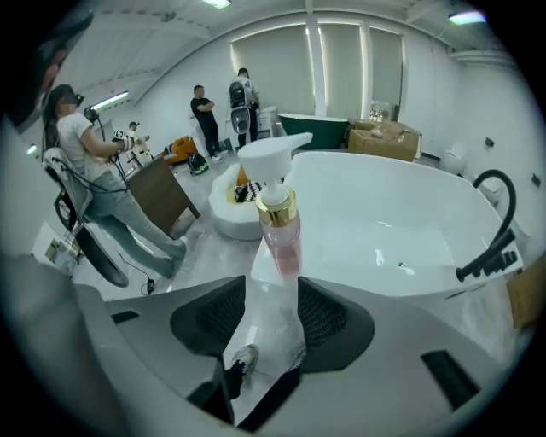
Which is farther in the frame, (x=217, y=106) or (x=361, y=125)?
(x=217, y=106)

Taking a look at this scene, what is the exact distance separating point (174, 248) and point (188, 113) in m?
3.402

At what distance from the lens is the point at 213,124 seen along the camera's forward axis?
2214mm

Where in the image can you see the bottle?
(279, 232)

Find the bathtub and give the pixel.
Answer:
(380,213)

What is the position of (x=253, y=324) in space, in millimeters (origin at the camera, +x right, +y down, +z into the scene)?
(-109, 605, 577)

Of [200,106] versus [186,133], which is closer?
[200,106]

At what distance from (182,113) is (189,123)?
0.601m

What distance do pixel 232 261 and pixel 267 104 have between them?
3.077 m

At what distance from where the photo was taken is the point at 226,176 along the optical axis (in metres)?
1.202

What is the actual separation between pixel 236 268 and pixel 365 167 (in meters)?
1.016

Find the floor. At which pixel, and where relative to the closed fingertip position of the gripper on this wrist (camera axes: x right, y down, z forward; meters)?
(205, 256), offset (-0.553, 0.286, 0.845)

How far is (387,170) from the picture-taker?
1.739ft

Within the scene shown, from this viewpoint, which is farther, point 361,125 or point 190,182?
point 190,182

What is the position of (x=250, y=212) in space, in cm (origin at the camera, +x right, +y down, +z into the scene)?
(-17.1, -2.2, 93.0)

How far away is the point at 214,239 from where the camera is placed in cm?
106.3

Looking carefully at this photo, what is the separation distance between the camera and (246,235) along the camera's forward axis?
3.138 ft

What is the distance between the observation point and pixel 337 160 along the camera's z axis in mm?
623

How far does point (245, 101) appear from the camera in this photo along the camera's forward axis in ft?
5.264

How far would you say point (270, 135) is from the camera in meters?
2.248
